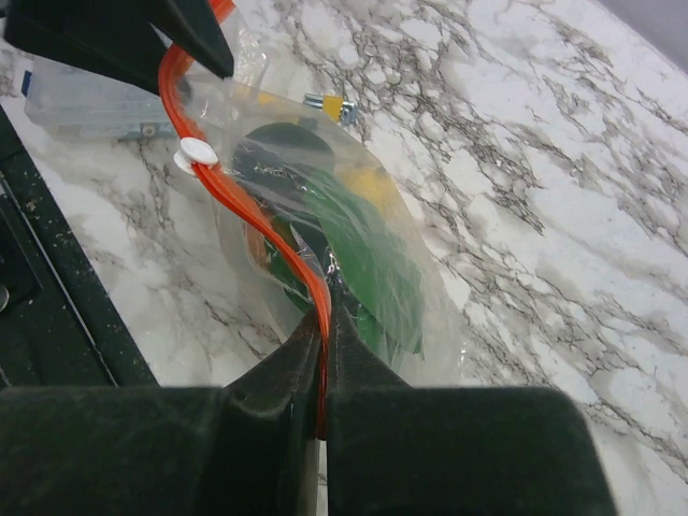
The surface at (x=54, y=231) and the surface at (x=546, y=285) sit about 47.0 cm from each other.
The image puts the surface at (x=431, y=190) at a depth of 43.7 cm.
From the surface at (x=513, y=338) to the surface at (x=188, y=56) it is 33.9 cm.
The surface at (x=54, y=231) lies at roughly 38.8 cm from the camera.
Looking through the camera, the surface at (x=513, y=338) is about 38.6 cm away.
